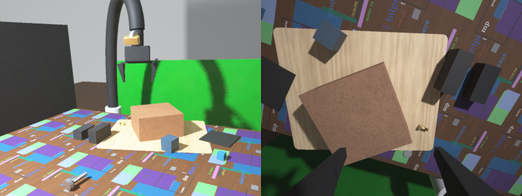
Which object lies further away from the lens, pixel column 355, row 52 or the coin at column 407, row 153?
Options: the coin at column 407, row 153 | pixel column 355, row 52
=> the coin at column 407, row 153
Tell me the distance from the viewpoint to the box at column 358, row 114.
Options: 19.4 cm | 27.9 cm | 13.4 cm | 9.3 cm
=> 27.9 cm
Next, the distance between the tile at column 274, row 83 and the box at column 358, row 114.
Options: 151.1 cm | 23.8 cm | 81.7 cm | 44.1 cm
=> 23.8 cm
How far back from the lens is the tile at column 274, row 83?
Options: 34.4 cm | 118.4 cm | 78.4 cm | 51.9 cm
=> 34.4 cm
